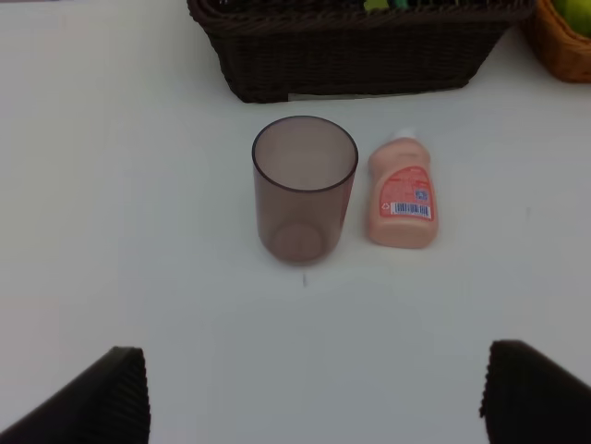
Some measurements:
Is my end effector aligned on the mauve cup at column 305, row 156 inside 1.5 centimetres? No
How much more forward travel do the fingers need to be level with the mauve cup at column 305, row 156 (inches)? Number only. 10.4
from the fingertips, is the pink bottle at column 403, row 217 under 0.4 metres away Yes
